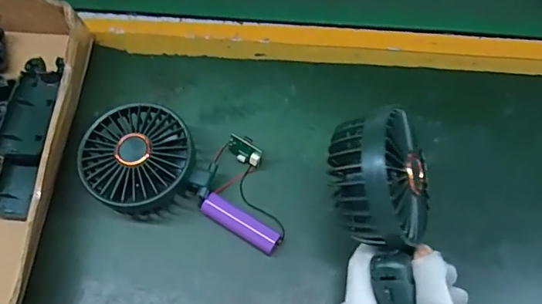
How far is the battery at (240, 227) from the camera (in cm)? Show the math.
Edge pixels: (203, 200), (275, 245)
Real span ≈ 6.7 cm
Span in the image = √((275 − 203)² + (245 − 200)²) = 85 px
Focal length ≈ 460 px
Distance = focal length × real span / span in the image = 460 × 6.7 / 85 = 36.3 cm
